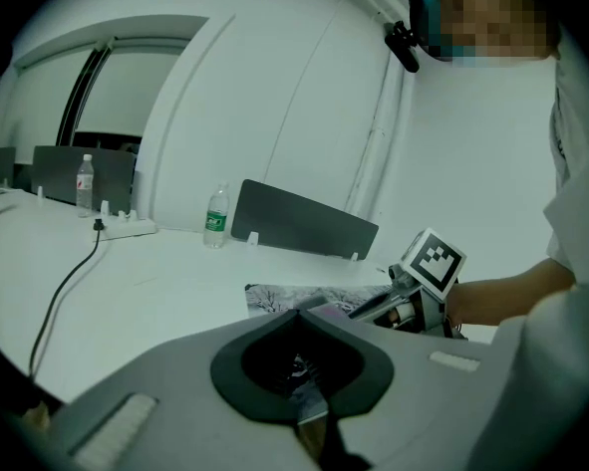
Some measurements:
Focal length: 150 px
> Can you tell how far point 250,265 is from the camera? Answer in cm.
45.4 cm.
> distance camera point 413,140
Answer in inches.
31.4 in.
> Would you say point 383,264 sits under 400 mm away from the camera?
Nope.
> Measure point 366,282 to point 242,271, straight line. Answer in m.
0.515 m.
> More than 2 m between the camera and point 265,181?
Nope.
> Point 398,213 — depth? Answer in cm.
90.3 cm.
